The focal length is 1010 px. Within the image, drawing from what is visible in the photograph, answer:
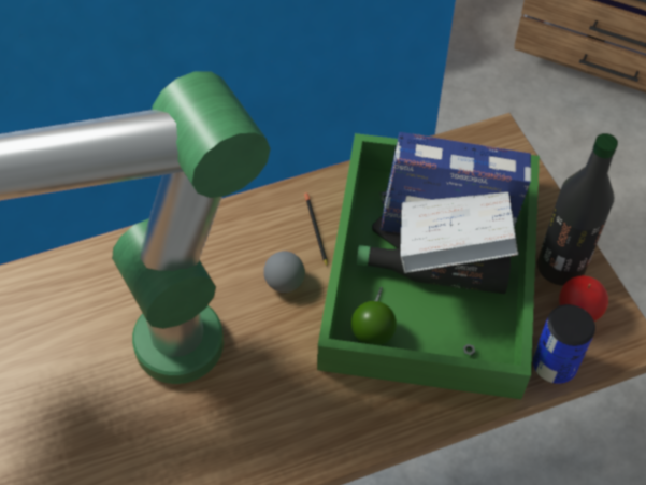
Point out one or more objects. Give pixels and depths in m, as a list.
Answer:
- pen (316,228): 1.635 m
- ball (374,323): 1.469 m
- can (563,343): 1.393 m
- book (456,231): 1.452 m

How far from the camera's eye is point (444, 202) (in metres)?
1.528

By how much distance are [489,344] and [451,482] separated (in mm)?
887

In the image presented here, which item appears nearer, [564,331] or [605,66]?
[564,331]

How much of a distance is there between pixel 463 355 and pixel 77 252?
2.063ft

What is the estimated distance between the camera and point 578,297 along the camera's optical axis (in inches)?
59.13

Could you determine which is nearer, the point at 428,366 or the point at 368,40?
the point at 428,366

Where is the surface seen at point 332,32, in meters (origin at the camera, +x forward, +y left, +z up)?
(1.838, -0.018, 0.381)

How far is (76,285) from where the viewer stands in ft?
5.176

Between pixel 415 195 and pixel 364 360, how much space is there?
0.269 metres

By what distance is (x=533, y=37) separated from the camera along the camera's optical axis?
2.852 m

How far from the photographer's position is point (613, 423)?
2404 mm

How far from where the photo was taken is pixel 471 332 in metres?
1.533

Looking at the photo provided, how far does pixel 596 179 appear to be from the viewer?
140.1cm

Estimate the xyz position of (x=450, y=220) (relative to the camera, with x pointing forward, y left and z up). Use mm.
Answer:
(1480, -187, 31)

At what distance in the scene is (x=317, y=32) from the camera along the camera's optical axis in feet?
5.982

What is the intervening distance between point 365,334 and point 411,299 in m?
0.126

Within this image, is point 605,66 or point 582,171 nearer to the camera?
point 582,171
